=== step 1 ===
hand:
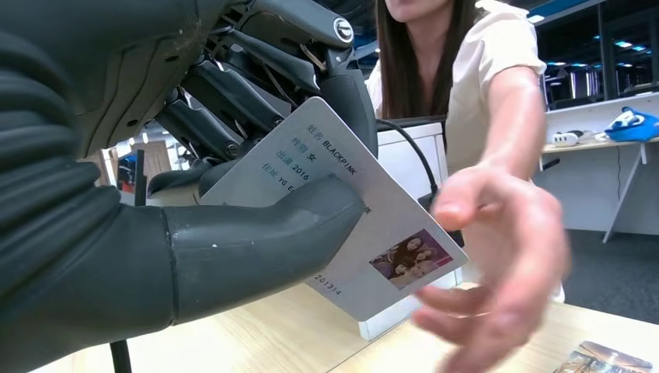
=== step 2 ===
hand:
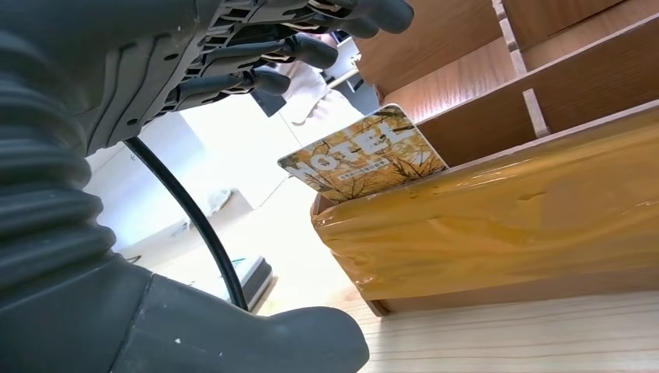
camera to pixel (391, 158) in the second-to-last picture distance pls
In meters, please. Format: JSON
{"result_m": 0.43}

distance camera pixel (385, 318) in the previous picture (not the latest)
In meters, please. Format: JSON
{"result_m": 0.44}

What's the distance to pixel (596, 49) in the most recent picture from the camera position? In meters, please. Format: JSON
{"result_m": 0.12}

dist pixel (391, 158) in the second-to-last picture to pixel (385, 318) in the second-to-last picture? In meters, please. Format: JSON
{"result_m": 0.21}

